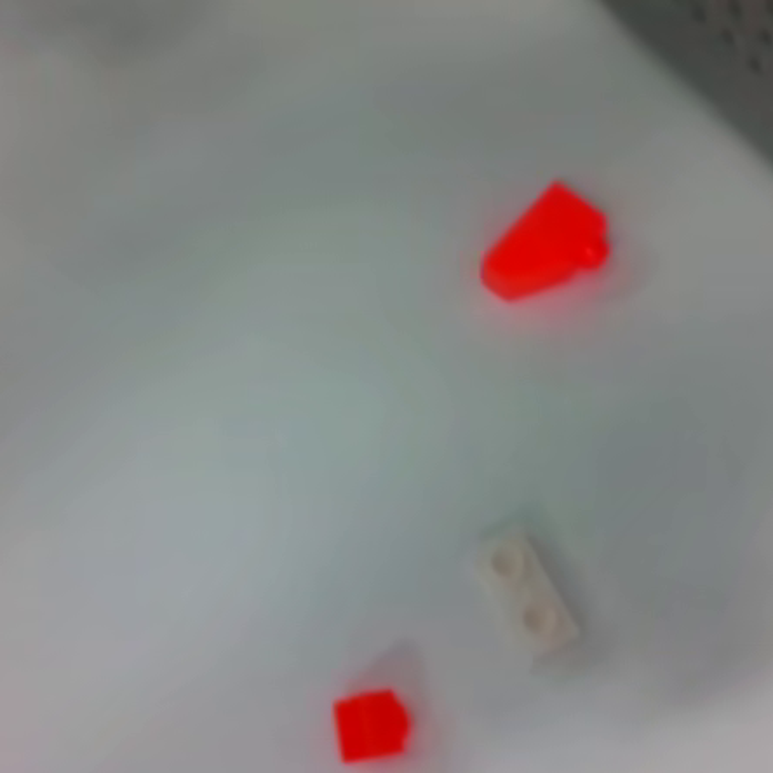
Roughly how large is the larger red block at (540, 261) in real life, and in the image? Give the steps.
True size ≈ 3.5 cm
Edges: (506, 299), (593, 206)
Size in pixels = √((593 − 506)² + (299 − 206)²) = 127 px
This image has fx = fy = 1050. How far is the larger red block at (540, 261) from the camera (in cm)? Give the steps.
Distance = focal length × true size ÷ size in pixels = 1050 × 3.5 ÷ 127 = 28.9 cm
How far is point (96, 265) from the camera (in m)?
0.322
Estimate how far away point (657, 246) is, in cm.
30.2
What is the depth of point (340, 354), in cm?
30.4
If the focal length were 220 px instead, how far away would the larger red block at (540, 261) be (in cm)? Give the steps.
Distance = focal length × true size ÷ size in pixels = 220 × 3.5 ÷ 127 = 6.1 cm
